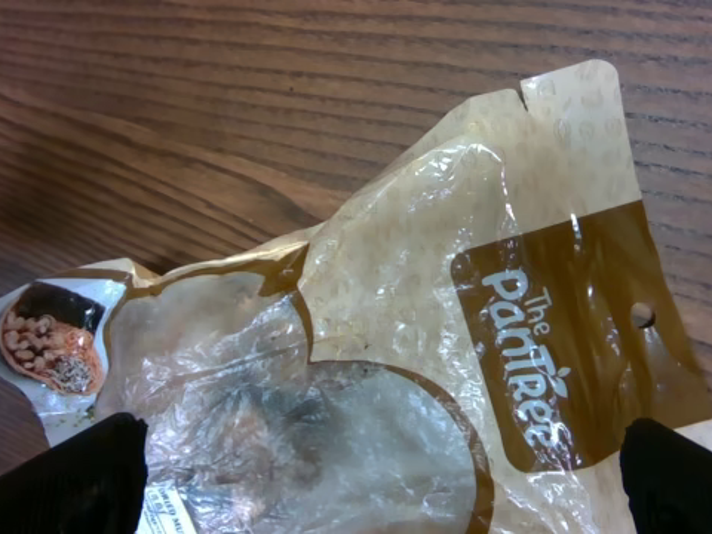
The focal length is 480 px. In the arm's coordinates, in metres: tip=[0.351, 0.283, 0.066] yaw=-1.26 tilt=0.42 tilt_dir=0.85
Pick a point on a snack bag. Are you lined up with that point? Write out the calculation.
Snack bag: at (387, 376)
Spot straight below the gripper: (431, 373)
Gap right in the image ≈ -0.013 m
Gap up in the image ≈ -0.002 m
Image right, in the arm's axes = (cos(yaw), sin(yaw)) = (cos(-1.26), sin(-1.26)) = (0.306, -0.952)
Image up, in the arm's axes = (-sin(yaw), cos(yaw)) = (0.952, 0.306)
Move = gap right × image right + gap up × image up = -0.013 × (0.306, -0.952) + (-0.002) × (0.952, 0.306) = (-0.006, 0.012) m
Target = tip + move = (0.351, 0.283) + (-0.006, 0.012) = (0.345, 0.295) m
Length of the move = √((-0.006)² + 0.012²) = 0.013 m
Lined up (within 0.02 m)? 0.013 < 0.02, so yes
